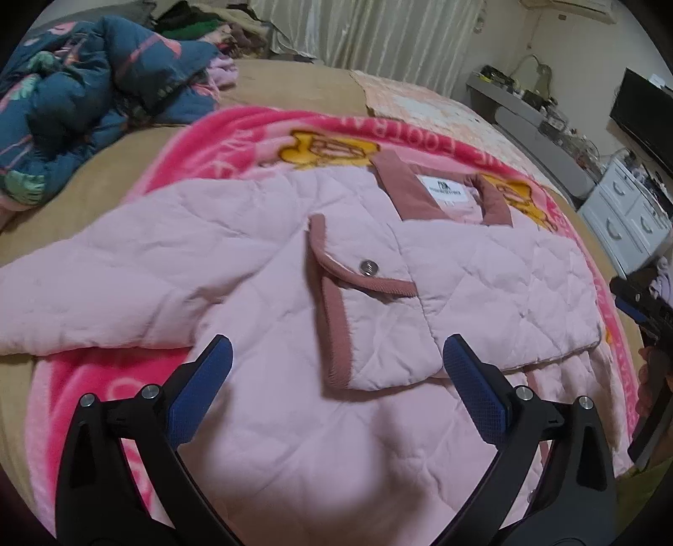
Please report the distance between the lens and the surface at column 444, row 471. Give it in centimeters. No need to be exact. 12 cm
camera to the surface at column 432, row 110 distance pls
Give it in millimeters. 840 mm
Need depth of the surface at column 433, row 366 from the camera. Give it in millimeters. 157 mm
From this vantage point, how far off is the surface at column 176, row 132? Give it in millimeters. 415 mm
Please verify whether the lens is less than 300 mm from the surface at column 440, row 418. Yes
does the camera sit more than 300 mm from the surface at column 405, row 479 No
